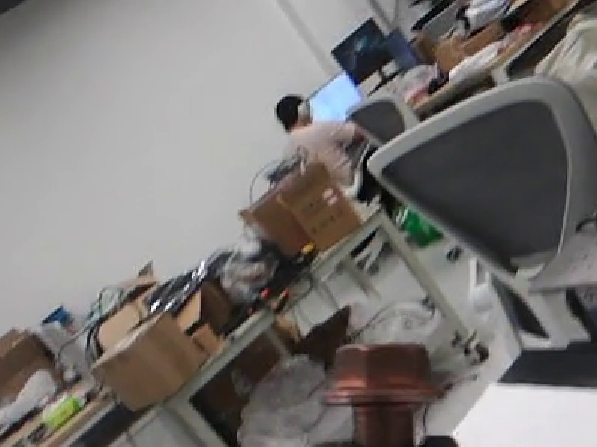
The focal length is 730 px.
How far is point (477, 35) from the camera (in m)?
2.898
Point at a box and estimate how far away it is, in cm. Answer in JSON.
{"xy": [153, 360], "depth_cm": 191.7}
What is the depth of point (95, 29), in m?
3.343
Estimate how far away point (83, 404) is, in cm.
230.4
